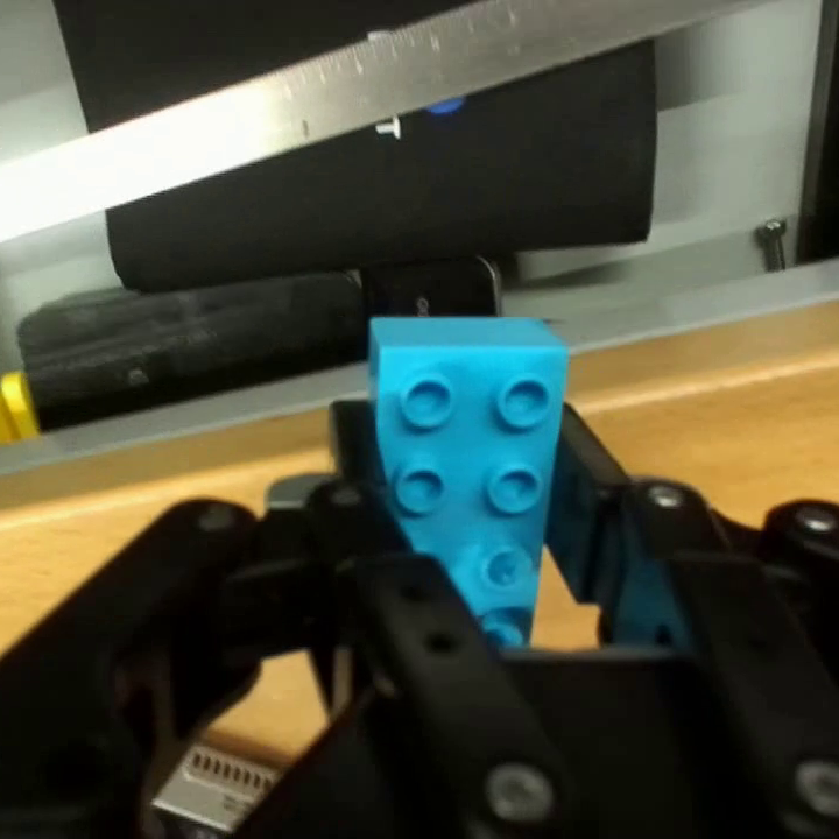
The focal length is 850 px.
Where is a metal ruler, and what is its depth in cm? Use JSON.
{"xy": [255, 117], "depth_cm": 30.3}
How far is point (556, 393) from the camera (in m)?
0.15
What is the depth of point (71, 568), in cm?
24.0
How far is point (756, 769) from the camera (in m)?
0.07
